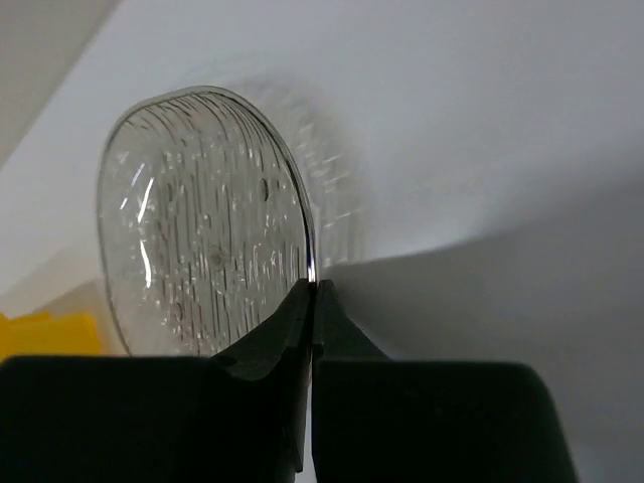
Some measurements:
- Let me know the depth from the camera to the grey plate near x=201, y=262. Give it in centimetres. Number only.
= 18.0
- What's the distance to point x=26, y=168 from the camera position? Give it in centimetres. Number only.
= 31.3
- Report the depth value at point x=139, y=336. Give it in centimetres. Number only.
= 21.7
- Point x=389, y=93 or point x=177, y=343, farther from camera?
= point x=177, y=343
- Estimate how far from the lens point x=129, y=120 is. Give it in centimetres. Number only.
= 20.2
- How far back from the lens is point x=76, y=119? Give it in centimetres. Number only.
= 25.3
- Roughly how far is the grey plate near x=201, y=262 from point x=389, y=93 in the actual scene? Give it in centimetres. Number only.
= 11.1
